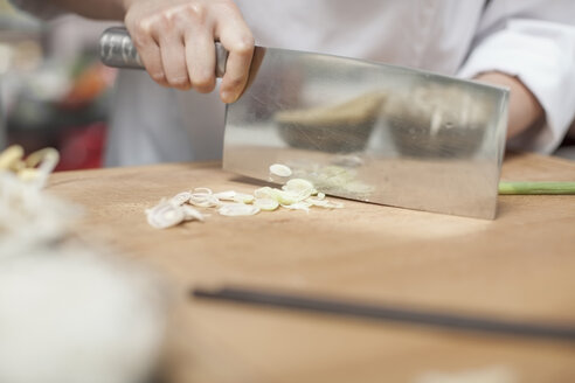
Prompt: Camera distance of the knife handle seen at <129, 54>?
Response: 73.7 cm

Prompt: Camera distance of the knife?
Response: 67.0 cm

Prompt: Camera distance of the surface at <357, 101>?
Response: 66.4 cm

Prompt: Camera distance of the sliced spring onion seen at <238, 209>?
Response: 63.2 cm

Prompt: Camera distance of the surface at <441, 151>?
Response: 65.1 cm

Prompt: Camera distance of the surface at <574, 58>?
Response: 83.9 cm

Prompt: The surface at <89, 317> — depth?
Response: 45.2 cm

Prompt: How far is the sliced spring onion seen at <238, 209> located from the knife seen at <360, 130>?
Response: 10.7 cm

